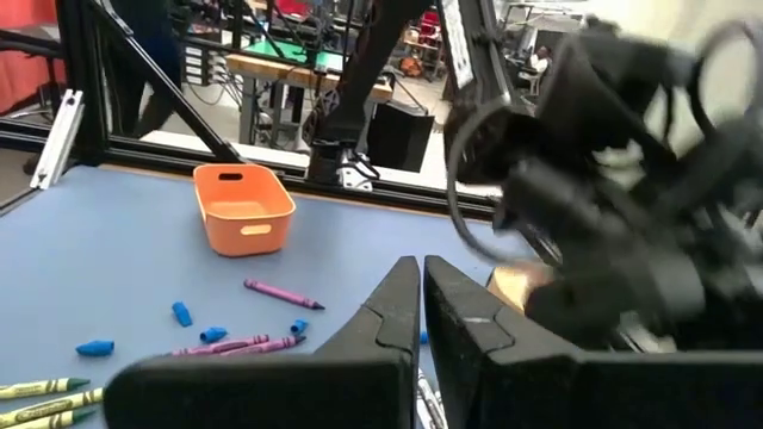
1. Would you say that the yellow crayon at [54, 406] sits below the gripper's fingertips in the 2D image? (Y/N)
Y
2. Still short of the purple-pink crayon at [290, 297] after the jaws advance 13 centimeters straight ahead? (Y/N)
Y
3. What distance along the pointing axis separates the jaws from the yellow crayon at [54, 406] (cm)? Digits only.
10.4
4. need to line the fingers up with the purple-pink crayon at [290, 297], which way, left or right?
left
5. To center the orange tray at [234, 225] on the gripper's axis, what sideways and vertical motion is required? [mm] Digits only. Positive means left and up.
(178, -110)
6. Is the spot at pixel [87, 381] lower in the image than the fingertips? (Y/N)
Y
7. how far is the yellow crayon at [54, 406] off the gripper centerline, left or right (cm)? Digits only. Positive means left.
23.6
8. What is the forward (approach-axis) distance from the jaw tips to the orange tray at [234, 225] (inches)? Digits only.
12.0
